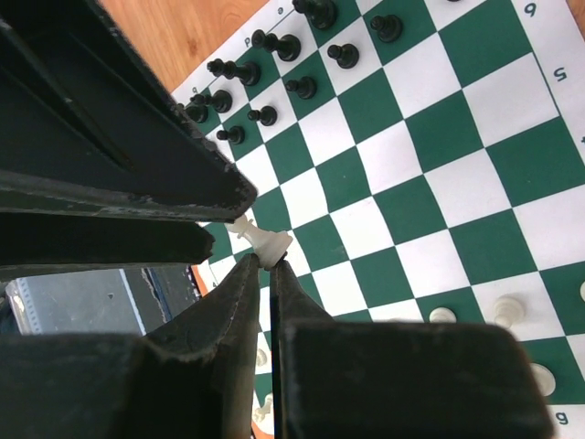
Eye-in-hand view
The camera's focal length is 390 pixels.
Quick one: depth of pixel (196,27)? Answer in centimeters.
roughly 34.8 centimeters
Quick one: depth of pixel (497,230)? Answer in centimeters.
roughly 22.6 centimeters
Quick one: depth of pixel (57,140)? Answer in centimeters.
roughly 9.6 centimeters
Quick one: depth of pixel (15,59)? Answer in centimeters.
roughly 9.2 centimeters
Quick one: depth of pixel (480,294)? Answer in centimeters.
roughly 23.7 centimeters
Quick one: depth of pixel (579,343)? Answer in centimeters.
roughly 21.1 centimeters
